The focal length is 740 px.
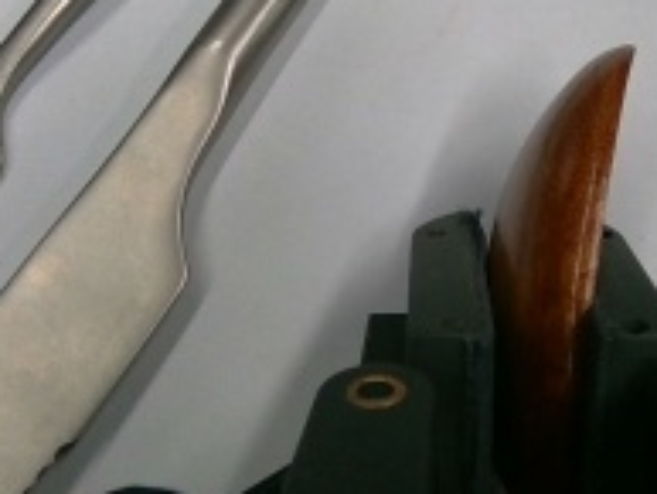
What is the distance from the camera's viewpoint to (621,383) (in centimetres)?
6.8

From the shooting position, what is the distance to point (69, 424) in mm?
108

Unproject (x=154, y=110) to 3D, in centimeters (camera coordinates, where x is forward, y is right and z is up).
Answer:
(12.5, -2.7, 2.2)

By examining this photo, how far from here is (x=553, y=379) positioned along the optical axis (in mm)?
72

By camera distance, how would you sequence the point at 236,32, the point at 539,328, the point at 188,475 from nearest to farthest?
the point at 539,328 → the point at 188,475 → the point at 236,32

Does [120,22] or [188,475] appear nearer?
[188,475]

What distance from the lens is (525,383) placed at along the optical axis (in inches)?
2.89

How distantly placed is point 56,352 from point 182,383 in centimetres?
1.8

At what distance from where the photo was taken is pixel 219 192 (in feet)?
0.40

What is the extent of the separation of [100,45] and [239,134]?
29 millimetres

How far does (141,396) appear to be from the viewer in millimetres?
110

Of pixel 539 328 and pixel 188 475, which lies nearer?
pixel 539 328

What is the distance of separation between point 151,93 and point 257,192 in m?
0.03

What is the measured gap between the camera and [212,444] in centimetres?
10.7

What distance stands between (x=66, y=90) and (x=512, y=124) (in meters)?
0.07

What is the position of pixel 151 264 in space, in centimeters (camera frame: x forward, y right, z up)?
(11.7, -2.6, -0.2)

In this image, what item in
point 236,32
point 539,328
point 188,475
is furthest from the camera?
point 236,32

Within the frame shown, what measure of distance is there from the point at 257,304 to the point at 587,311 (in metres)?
0.06

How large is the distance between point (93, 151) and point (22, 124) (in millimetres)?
13

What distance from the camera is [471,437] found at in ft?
0.24

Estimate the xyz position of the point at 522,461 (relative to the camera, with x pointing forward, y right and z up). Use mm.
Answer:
(73, 20, -22)

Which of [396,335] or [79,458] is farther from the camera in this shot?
[79,458]

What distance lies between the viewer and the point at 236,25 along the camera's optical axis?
0.426 ft
